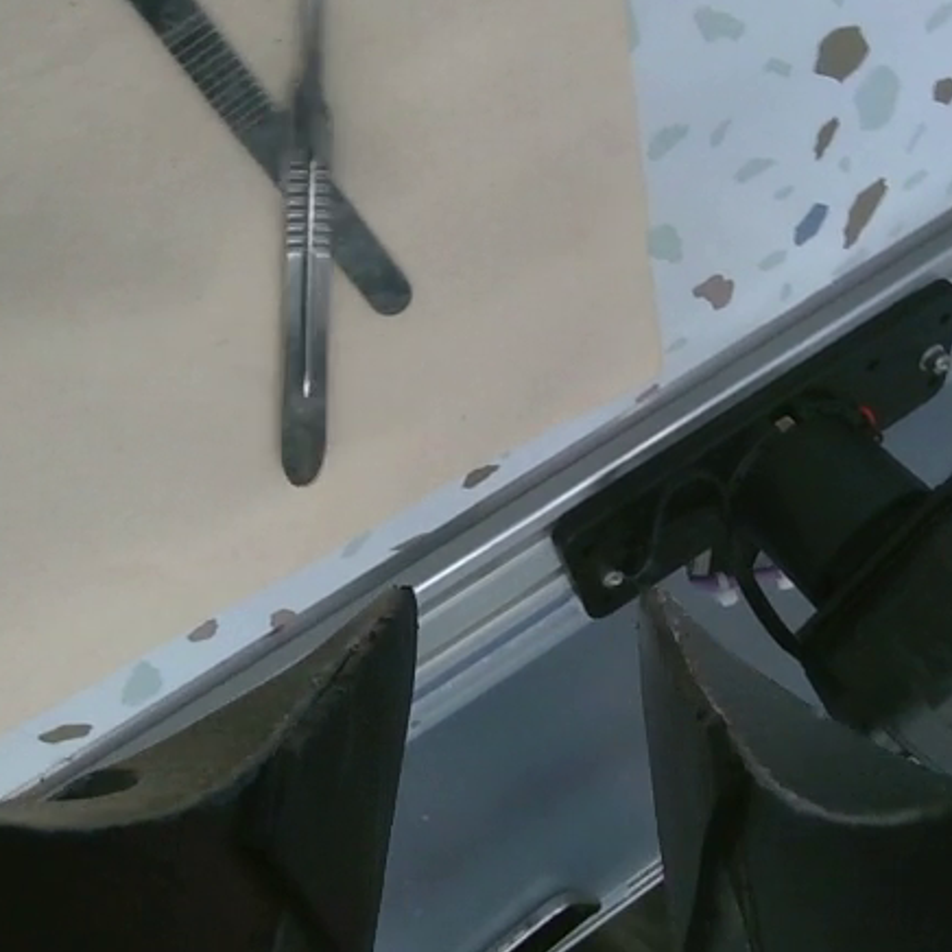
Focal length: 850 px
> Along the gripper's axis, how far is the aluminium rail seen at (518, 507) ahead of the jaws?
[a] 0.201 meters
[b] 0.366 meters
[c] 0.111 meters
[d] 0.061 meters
c
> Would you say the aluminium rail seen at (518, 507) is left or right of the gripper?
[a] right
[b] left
b
